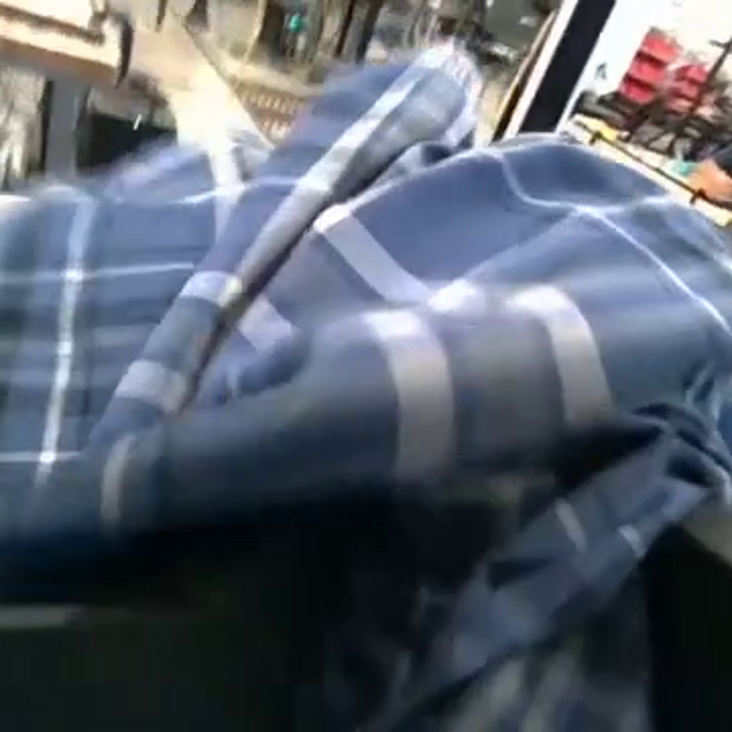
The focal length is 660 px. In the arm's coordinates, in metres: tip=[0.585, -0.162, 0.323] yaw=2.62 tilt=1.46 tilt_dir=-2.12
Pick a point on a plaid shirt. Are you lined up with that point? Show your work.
Plaid shirt: at (554, 468)
Spot straight below the gripper: (449, 479)
Error right in the image ≈ 0.002 m
Error up in the image ≈ -0.027 m
Image right, in the arm's axes = (cos(yaw), sin(yaw)) = (cos(2.62), sin(2.62)) = (-0.867, 0.498)
Image up, in the arm's axes = (-sin(yaw), cos(yaw)) = (-0.498, -0.867)
Move = error right · image right + error up · image up = 0.002 · (-0.867, 0.498) + (-0.027) · (-0.498, -0.867) = (0.012, 0.024) m
New position = tip + move = (0.585, -0.162) + (0.012, 0.024) = (0.597, -0.138) m
Distance to move = √(0.012² + 0.024²) = 0.027 m
Lined up (within 0.02 m)? 0.027 ≥ 0.02, so no
